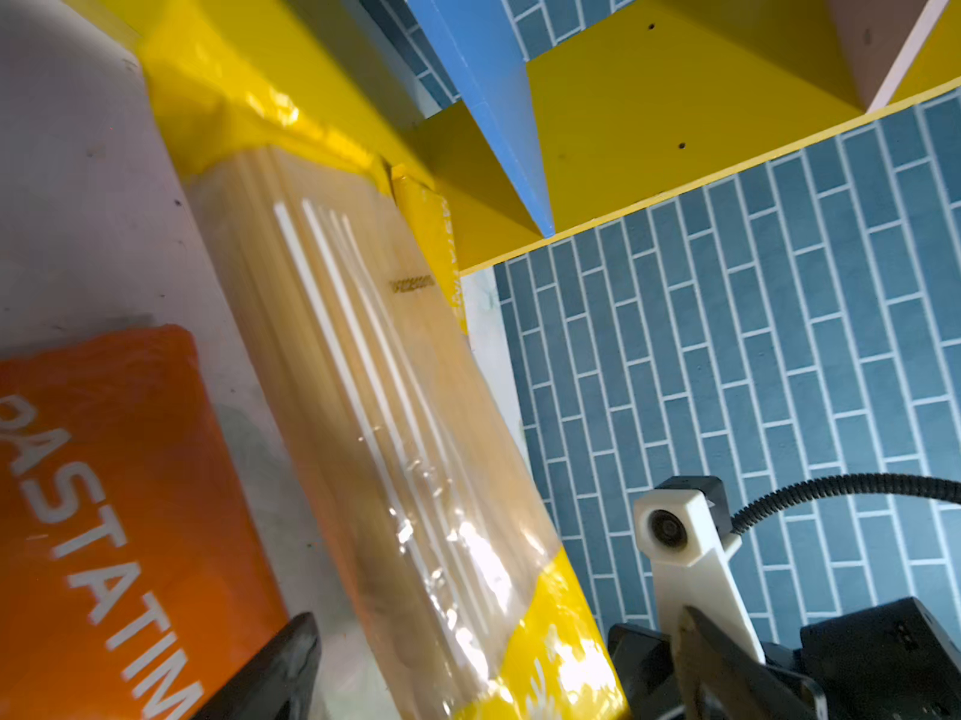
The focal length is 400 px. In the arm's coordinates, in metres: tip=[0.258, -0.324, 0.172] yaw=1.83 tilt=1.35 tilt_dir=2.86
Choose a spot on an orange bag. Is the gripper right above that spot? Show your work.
Orange bag: at (107, 601)
Spot straight below the gripper: (167, 637)
Gap right in the picture: about -0.020 m
Gap up in the picture: about 0.010 m
Picture right, in the arm's axes = (cos(yaw), sin(yaw)) = (cos(1.83), sin(1.83)) = (-0.256, 0.967)
Picture up, in the arm's axes = (-sin(yaw), cos(yaw)) = (-0.967, -0.256)
Move = gap right * picture right + gap up * picture up = -0.020 * (-0.256, 0.967) + 0.010 * (-0.967, -0.256) = (-0.005, -0.022) m
Goal = tip + move = (0.258, -0.324) + (-0.005, -0.022) = (0.253, -0.346) m
Length of the move = sqrt((-0.005)^2 + (-0.022)^2) = 0.023 m
Lined up (within 0.02 m)? 0.023 >= 0.02, so no
